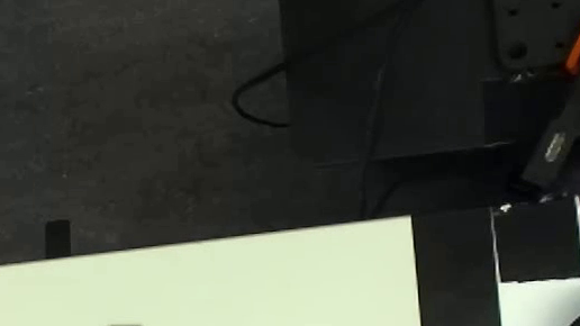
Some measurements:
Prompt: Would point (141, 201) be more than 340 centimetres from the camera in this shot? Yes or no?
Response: No.

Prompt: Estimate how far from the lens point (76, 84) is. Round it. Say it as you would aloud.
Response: One hundred fifty-five centimetres.

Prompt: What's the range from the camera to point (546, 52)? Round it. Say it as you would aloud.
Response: Fifty-five centimetres.

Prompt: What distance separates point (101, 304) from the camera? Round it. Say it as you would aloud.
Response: Sixty centimetres.

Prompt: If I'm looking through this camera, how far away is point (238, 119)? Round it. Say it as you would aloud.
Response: One hundred forty-eight centimetres.

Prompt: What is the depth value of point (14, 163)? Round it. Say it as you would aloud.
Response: One hundred fifty-five centimetres.

